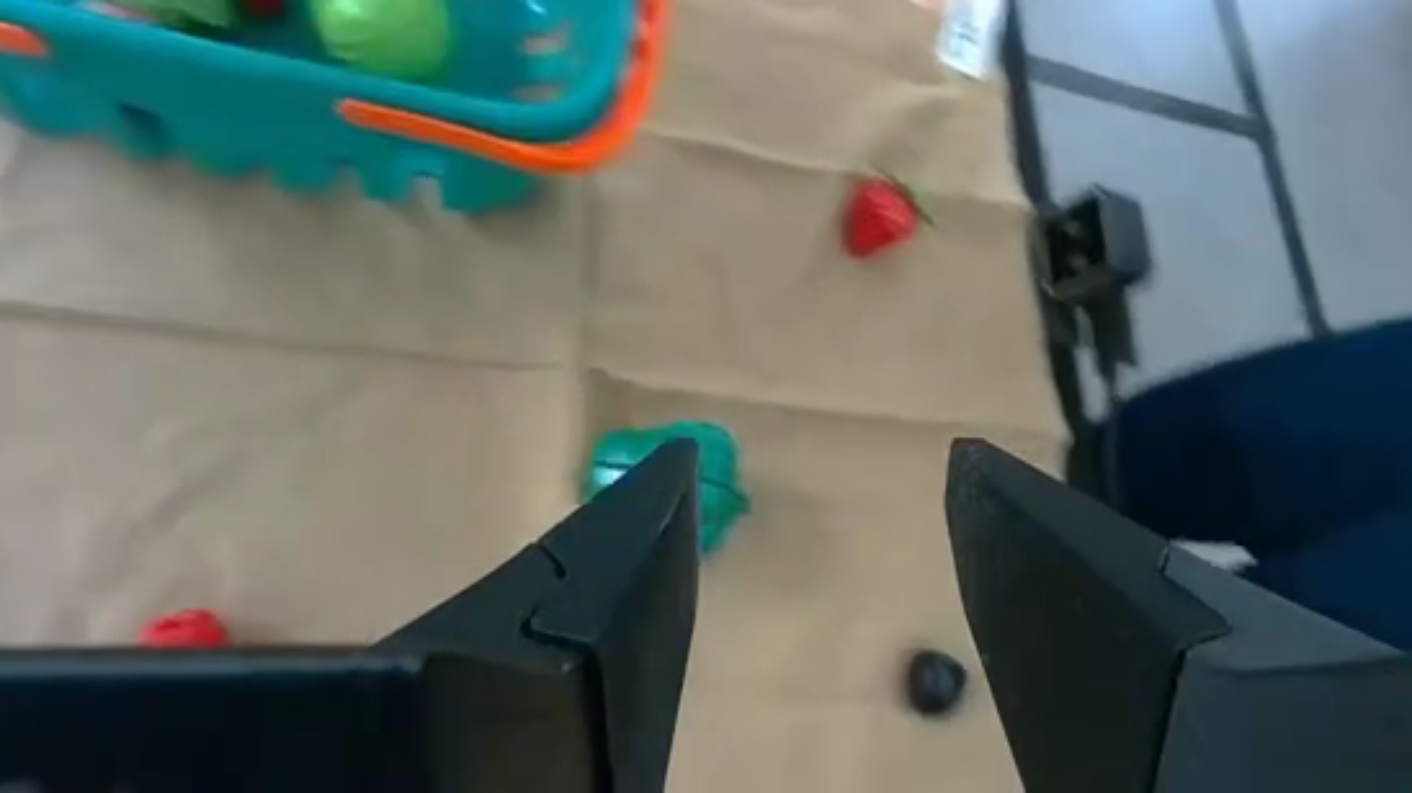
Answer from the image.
the red berry at (879, 212) vs the teal basket at (246, 106) closest - The teal basket.
3D dist the teal basket at (246, 106) to the red berry at (879, 212) - 10 inches.
